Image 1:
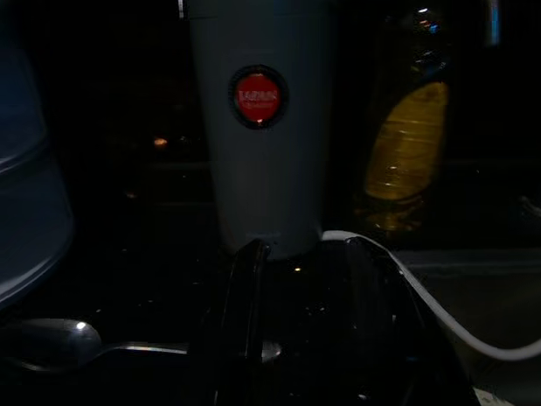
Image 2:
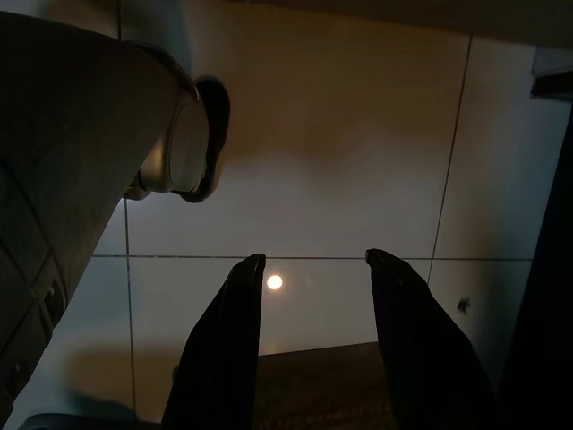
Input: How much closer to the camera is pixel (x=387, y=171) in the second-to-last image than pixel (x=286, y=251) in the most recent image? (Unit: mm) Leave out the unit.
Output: 240
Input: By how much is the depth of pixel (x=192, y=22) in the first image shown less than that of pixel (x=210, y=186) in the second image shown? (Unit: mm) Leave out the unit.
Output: 301
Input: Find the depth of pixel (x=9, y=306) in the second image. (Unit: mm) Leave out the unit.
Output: 95
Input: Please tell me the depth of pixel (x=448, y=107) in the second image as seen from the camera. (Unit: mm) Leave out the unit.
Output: 603
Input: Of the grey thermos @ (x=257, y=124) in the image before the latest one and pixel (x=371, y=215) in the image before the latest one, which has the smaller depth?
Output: grey thermos @ (x=257, y=124) in the image before the latest one
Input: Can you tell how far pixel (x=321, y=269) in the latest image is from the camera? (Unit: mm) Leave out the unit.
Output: 646
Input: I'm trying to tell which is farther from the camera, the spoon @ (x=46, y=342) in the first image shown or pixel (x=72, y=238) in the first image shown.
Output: pixel (x=72, y=238) in the first image shown
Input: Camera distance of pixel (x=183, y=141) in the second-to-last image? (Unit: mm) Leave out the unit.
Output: 432
